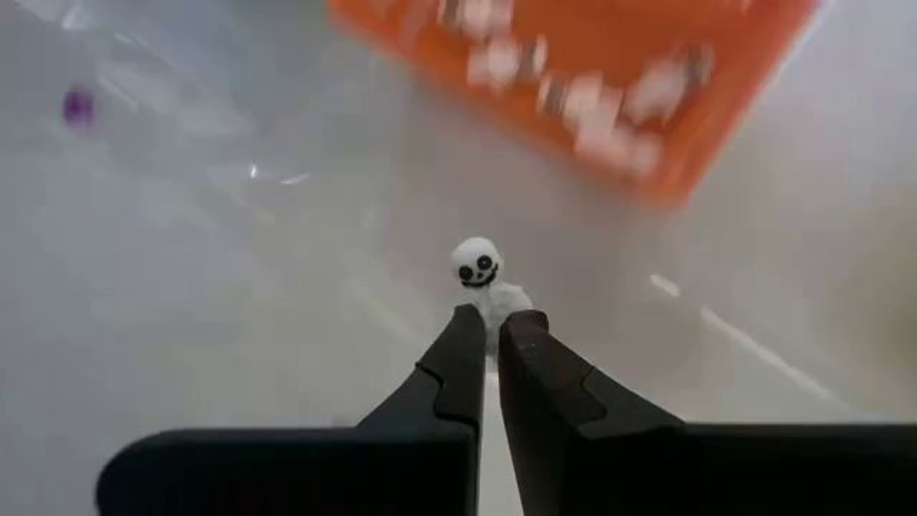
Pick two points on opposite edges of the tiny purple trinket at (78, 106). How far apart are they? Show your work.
Real span ≈ 2.5 cm
Edge pixels: (78, 86), (78, 125)
Apparent span = 125 - 86 = 39 px
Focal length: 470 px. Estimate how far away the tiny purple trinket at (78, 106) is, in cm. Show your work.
Depth = focal length × real span / apparent span = 470 × 2.5 / 39 = 30.1 cm
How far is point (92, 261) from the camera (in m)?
0.276
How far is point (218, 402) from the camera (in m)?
0.247
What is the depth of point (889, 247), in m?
0.179
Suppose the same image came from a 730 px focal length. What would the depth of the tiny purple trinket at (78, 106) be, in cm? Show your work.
Depth = focal length × real span / apparent span = 730 × 2.5 / 39 = 46.8 cm
